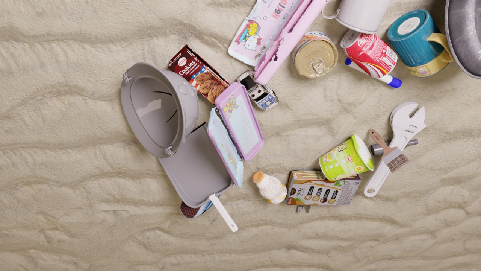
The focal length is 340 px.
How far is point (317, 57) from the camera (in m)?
0.673
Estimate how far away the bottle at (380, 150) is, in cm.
88.3
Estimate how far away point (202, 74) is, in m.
0.705
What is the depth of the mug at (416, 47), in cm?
65.7
